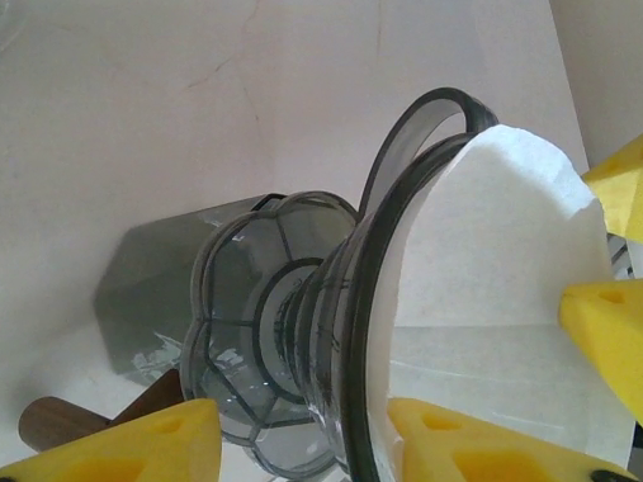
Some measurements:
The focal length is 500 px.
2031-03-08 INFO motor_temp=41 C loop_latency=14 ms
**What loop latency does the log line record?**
14 ms

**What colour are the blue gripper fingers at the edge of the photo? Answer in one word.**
Yellow

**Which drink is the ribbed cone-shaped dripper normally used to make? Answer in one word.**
Coffee

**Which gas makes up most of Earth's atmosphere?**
Nitrogen

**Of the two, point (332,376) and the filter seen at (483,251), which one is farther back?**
The filter seen at (483,251)

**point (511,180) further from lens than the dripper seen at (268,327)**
No

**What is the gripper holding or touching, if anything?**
A white paper filter

